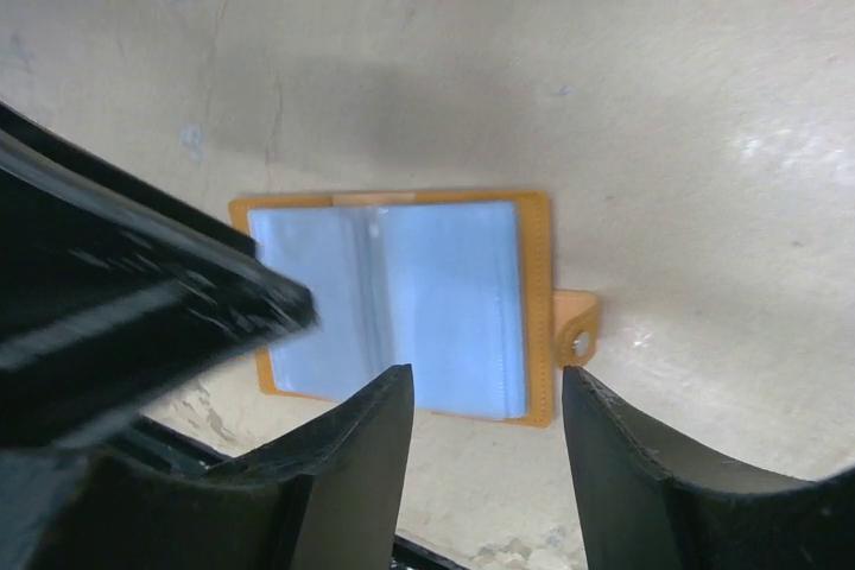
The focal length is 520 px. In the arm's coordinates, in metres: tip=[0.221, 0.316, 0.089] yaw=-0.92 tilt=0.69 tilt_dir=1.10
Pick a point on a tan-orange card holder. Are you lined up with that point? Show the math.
Tan-orange card holder: pixel (562, 311)
Going straight down, the gripper lands at: (547, 321)
Error right in the image ≈ 0.004 m
Error up in the image ≈ 0.004 m
Image right, in the arm's axes = (cos(yaw), sin(yaw)) = (cos(-0.92), sin(-0.92)) = (0.606, -0.796)
Image up, in the arm's axes = (-sin(yaw), cos(yaw)) = (0.796, 0.606)
Move = error right × image right + error up × image up = 0.004 × (0.606, -0.796) + 0.004 × (0.796, 0.606) = (0.006, -0.001) m
New position = tip + move = (0.221, 0.316) + (0.006, -0.001) = (0.227, 0.315) m
Distance to move = √(0.006² + (-0.001)²) = 0.006 m
Lined up (within 0.02 m)? 0.006 < 0.02, so yes
